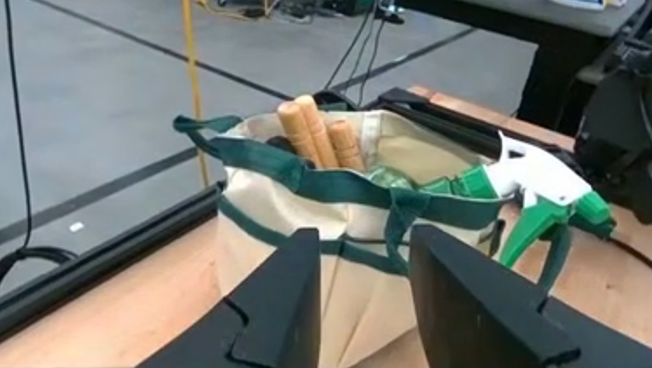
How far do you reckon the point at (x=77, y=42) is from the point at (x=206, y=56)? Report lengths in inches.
29.5 inches
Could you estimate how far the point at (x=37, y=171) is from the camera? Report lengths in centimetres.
202.7 centimetres
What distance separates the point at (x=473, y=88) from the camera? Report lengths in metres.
3.449 metres
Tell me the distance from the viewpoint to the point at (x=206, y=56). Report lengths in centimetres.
334.2 centimetres
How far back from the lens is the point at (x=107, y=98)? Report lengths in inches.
103.6 inches
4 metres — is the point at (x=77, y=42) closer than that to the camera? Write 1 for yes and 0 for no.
1
